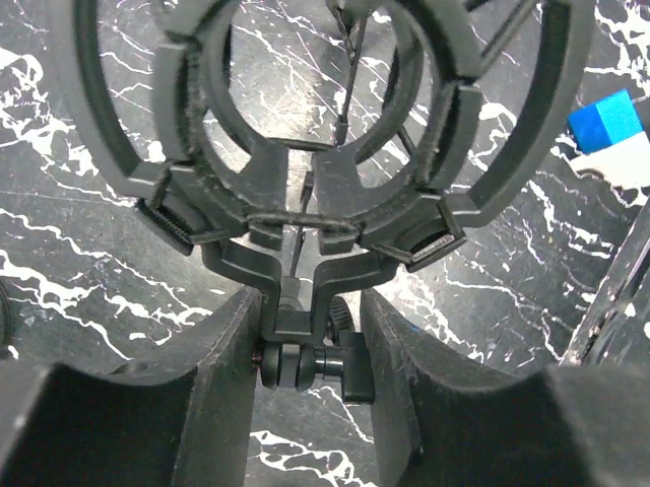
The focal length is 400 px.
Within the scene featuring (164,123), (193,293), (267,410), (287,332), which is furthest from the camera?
(193,293)

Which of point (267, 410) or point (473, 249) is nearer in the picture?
point (267, 410)

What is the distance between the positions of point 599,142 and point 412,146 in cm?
16.1

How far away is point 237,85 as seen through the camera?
31.6 cm

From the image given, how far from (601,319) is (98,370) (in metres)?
0.438

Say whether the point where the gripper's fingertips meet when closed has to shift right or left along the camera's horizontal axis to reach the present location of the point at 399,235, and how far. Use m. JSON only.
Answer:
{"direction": "right", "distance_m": 0.021}

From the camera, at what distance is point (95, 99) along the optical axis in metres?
0.073

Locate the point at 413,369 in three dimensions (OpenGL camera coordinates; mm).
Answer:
(18, -23, -75)

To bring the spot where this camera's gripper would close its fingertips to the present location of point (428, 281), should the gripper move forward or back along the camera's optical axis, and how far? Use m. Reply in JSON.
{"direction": "forward", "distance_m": 0.186}

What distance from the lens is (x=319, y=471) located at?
0.322 m

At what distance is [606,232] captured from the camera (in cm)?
36.0

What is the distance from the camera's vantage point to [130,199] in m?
0.303

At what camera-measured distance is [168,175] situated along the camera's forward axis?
8.3 centimetres

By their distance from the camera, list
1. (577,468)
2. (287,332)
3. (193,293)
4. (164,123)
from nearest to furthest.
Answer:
(577,468)
(164,123)
(287,332)
(193,293)

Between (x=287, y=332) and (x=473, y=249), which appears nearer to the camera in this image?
(x=287, y=332)

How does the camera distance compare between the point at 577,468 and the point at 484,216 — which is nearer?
the point at 577,468

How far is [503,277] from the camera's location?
345mm

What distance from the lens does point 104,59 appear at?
0.990ft

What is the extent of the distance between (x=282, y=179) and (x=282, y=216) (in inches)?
0.80

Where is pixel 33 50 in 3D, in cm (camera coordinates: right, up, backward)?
(-21.3, 14.8, -29.5)

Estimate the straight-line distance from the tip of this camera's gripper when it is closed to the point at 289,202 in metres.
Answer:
0.180

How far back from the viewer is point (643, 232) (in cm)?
36.7

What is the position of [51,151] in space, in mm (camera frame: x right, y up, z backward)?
(-200, 72, -296)

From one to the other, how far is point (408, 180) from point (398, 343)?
37mm

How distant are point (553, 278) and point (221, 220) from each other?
1.153 ft

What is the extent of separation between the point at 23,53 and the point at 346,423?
1.244 feet

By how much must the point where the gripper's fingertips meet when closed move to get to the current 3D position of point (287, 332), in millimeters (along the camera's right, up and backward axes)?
(-7, -7, 30)
